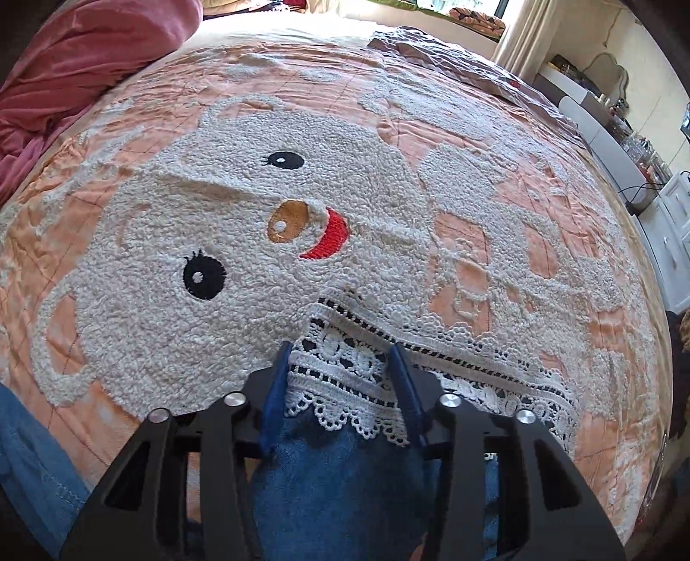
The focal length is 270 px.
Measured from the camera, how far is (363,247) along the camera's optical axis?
0.16m

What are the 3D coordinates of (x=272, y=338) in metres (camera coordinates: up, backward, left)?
(-0.026, -0.124, 0.034)

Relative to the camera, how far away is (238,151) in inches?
7.43

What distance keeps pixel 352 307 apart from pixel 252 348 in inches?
2.07

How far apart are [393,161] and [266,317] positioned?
16.2cm

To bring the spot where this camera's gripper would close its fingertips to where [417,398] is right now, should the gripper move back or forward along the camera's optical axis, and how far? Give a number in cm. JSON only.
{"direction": "back", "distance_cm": 5.0}

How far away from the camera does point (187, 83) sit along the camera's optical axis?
0.27 metres

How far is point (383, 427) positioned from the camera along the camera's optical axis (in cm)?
10.4

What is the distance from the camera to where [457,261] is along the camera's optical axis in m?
0.16

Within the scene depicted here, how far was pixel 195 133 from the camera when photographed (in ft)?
0.65

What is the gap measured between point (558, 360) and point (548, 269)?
0.267 feet

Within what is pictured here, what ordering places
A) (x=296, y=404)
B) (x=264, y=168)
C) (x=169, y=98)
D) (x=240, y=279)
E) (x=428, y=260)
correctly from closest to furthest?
(x=296, y=404), (x=240, y=279), (x=428, y=260), (x=264, y=168), (x=169, y=98)

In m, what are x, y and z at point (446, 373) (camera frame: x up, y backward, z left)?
(-0.046, -0.122, -0.053)

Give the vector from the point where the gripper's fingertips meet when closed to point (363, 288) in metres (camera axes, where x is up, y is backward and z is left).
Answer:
(0.034, -0.014, -0.010)

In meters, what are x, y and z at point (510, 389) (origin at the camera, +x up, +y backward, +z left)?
(-0.060, -0.120, -0.095)

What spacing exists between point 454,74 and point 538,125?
0.22 meters

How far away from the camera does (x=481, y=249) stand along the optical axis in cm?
17.3

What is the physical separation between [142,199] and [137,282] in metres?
0.08

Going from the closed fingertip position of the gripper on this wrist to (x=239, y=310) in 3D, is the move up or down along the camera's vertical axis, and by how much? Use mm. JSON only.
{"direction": "up", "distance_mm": 23}

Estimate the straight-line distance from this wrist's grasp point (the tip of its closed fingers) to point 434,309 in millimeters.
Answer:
57

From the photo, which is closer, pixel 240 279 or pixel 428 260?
pixel 240 279

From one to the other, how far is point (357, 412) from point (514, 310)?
0.13m

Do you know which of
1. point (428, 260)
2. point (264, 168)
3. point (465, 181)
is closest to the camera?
point (428, 260)

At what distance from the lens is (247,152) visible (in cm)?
18.9

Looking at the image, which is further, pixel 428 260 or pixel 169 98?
pixel 169 98

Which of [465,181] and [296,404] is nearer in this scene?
[296,404]

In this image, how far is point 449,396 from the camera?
0.251 ft
